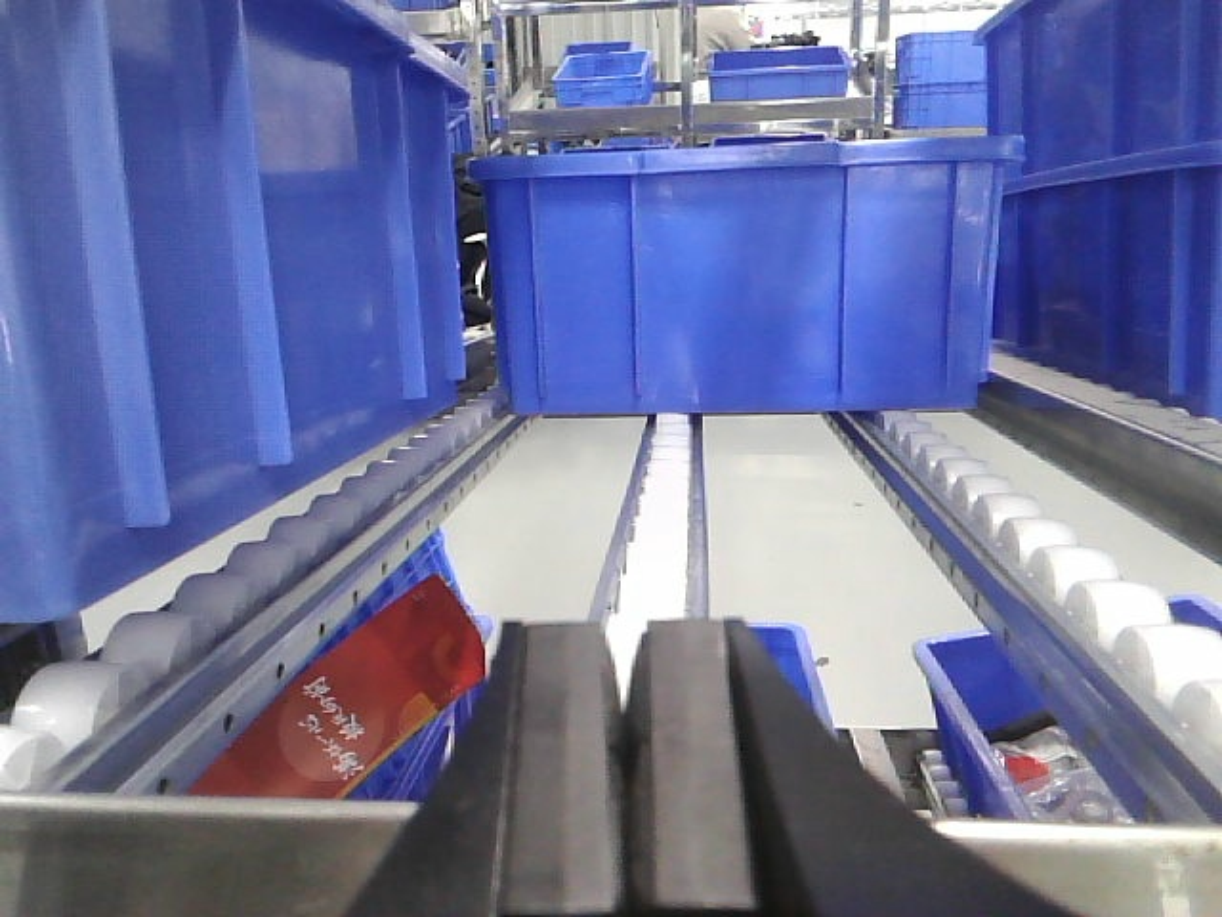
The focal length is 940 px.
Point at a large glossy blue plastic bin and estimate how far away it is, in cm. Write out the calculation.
Pixel: (718, 277)
Edges: (494, 285), (990, 271)
Apparent span = sqrt((990 - 494)**2 + (285 - 271)**2) = 496 px
True span ~ 32.7 cm
Depth = focal length * true span / apparent span = 940 * 32.7 / 496 = 62.0 cm
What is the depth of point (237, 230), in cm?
30.9
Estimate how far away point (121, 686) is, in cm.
26.7
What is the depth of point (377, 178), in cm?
44.6
